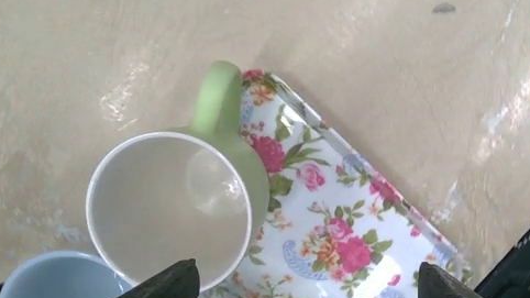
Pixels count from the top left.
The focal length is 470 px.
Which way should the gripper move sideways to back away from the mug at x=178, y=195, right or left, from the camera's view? Right.
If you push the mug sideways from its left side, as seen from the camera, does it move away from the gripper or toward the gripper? Toward the gripper.
